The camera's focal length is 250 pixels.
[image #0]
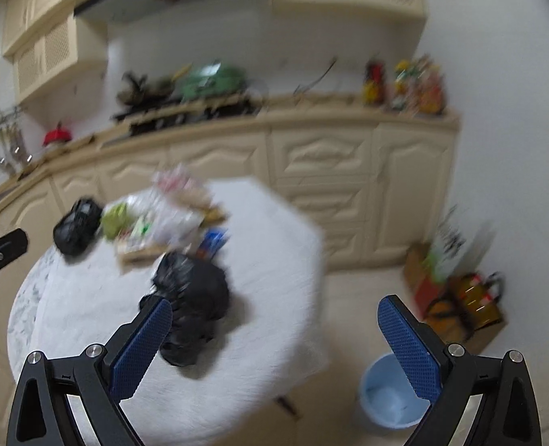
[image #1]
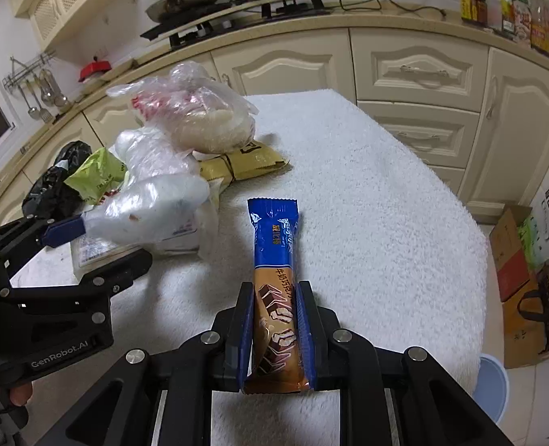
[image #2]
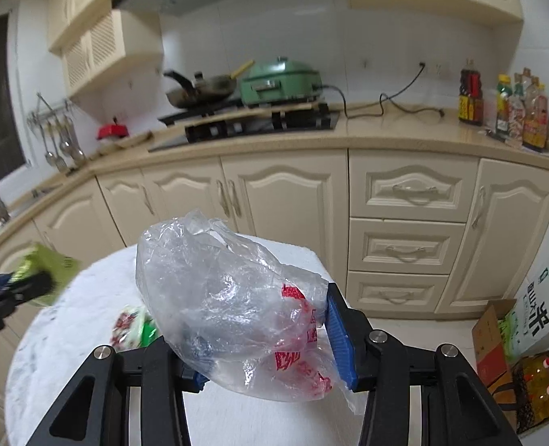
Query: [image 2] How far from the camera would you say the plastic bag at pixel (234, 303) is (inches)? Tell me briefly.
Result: 3.4 inches, roughly.
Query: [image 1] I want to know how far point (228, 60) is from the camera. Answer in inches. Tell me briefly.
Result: Looks like 21.8 inches.
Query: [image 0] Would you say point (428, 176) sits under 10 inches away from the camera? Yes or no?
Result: no
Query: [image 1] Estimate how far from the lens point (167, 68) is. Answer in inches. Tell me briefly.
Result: Roughly 23.4 inches.
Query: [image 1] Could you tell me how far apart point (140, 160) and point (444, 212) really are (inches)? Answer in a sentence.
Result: It's about 7.8 inches.
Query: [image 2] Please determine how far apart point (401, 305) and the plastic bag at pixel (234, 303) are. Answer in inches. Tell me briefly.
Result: Close to 36.4 inches.
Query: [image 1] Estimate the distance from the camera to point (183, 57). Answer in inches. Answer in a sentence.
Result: I'd say 22.1 inches.
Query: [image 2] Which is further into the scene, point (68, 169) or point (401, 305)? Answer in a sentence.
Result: It would be point (68, 169).
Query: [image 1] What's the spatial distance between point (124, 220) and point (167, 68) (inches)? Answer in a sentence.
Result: They're about 28.8 inches apart.
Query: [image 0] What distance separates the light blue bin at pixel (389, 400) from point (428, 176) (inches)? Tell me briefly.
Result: Roughly 32.7 inches in a straight line.
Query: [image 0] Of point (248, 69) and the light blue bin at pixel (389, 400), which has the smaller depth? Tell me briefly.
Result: The light blue bin at pixel (389, 400).
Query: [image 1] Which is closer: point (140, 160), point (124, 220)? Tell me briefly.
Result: point (124, 220)
